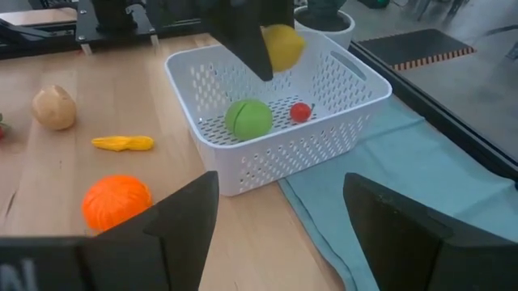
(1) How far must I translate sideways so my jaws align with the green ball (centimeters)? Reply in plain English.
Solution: Should be 2.1 cm left.
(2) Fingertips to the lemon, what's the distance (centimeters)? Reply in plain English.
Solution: I estimate 17.2 cm.
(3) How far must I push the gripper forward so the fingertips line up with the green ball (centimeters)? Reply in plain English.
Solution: Looks like 18.1 cm.
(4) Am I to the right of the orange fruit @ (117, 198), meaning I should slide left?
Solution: yes
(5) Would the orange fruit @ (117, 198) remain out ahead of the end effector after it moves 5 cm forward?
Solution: yes
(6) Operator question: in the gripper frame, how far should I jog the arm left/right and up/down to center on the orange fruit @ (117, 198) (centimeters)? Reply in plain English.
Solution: Move the gripper 12.6 cm left and 6.3 cm down.
